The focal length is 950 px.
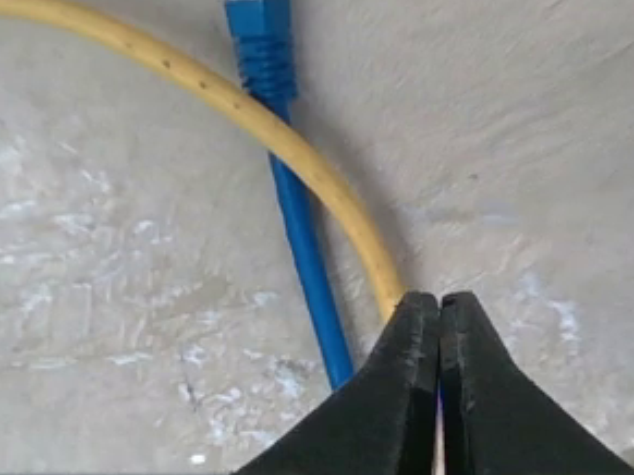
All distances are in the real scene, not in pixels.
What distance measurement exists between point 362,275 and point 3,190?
0.260 ft

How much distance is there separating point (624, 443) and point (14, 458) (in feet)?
0.46

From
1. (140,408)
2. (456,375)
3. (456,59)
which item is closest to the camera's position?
(456,375)

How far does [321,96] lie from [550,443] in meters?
0.13

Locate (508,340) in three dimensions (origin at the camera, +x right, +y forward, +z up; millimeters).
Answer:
(44, 211, -23)

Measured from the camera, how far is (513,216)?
0.20m

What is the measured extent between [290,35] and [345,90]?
0.02 m

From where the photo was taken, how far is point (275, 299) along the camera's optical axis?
21.4cm

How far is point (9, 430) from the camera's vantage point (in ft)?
0.74

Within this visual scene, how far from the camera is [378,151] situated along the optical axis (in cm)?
20.5

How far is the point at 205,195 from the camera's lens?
0.690 feet

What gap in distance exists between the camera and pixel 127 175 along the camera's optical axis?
0.21m

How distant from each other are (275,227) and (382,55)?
44mm

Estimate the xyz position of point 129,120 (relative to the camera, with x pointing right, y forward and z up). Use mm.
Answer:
(-39, 209, 25)

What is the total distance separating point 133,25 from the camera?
20.4cm

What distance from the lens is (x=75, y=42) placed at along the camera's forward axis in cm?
20.6

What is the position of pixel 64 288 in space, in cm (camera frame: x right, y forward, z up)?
(-5.4, 21.7, -1.1)

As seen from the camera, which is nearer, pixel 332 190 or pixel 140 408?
pixel 332 190

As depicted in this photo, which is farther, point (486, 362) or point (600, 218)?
point (600, 218)

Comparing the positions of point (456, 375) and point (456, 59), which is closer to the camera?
point (456, 375)

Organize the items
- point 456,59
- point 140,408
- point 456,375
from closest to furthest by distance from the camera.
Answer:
point 456,375, point 456,59, point 140,408

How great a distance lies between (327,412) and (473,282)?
0.12 m

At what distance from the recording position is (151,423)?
0.729ft
